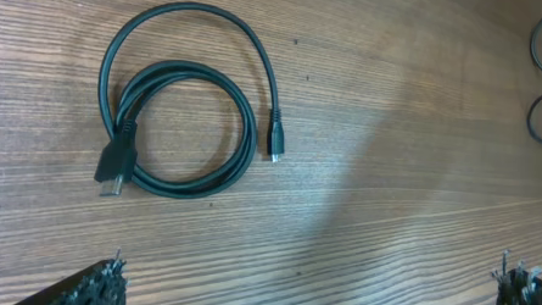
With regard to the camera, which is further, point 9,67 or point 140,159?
point 140,159

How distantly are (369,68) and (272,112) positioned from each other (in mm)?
130

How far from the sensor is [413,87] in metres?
0.434

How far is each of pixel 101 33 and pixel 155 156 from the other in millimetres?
90

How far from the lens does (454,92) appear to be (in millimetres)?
473

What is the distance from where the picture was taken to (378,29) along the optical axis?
1.332ft

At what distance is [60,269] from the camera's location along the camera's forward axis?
0.871 feet

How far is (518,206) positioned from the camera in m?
0.555

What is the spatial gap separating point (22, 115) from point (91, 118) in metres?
0.037

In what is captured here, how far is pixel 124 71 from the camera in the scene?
28.3 cm

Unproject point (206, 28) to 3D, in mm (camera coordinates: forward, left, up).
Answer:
(312, 49, 96)

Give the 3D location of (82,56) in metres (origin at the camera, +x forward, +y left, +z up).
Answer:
(0.270, 0.122, 0.062)

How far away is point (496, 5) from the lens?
52.1cm

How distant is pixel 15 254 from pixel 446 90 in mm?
445

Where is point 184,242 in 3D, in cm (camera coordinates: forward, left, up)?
(30.5, 6.3, -6.7)

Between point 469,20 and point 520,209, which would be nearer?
point 469,20

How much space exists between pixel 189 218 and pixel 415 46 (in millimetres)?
311

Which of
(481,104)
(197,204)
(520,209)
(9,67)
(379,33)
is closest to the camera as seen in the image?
(9,67)

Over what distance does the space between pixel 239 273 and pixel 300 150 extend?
116 millimetres

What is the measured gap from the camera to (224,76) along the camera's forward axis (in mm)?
306

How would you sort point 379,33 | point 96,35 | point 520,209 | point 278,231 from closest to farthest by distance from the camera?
point 96,35 → point 278,231 → point 379,33 → point 520,209

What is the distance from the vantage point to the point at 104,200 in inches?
10.93
